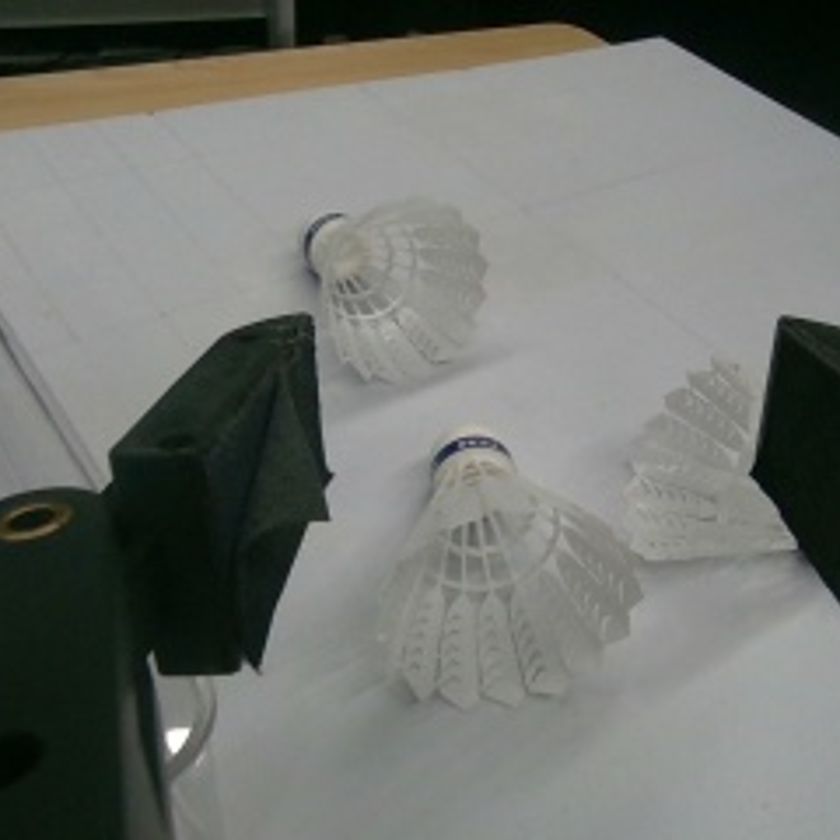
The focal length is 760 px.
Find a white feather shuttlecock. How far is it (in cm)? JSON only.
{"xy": [701, 516], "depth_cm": 24.9}
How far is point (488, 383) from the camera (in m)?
0.28
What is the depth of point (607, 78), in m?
0.52
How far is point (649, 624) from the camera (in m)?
0.22
